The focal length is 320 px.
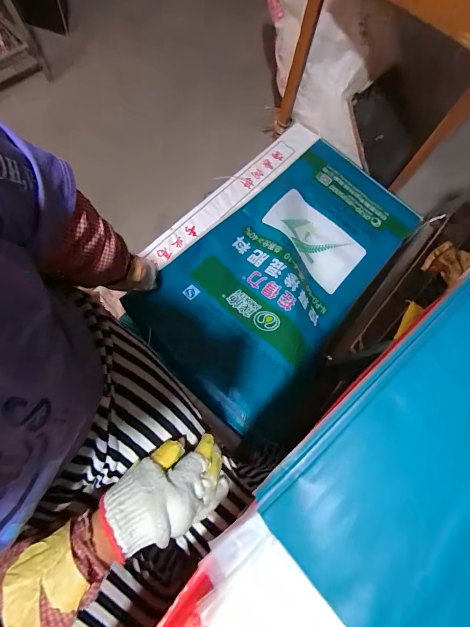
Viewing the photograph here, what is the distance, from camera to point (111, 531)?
0.30 m

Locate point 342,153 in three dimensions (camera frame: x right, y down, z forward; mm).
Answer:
(403, -597, 1182)

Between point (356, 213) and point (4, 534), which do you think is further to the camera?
point (356, 213)

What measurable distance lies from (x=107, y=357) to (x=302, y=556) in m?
0.28

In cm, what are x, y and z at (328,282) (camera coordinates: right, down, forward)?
(29.2, -9.7, 99.0)

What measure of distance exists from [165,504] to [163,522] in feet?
0.06

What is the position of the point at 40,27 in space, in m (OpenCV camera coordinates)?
(-0.876, -1.287, 1.424)

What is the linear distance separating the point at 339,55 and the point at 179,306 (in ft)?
3.21

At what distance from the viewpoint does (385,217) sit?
1085 millimetres

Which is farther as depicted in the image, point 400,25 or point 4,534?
point 400,25

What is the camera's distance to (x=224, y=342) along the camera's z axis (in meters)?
0.74

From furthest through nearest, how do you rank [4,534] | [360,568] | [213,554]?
[213,554] → [360,568] → [4,534]

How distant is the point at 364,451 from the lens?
0.28 m

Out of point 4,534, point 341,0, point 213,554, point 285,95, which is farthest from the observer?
point 285,95

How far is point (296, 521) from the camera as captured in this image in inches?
10.53

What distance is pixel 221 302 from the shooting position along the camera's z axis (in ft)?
2.60

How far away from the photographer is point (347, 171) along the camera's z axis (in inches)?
43.83

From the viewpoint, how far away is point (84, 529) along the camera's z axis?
0.30 m

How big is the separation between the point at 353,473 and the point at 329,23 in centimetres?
122.8

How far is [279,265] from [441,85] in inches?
33.71

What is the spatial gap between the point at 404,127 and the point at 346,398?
1.33 meters

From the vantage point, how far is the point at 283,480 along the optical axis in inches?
11.02

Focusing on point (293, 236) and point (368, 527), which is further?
point (293, 236)
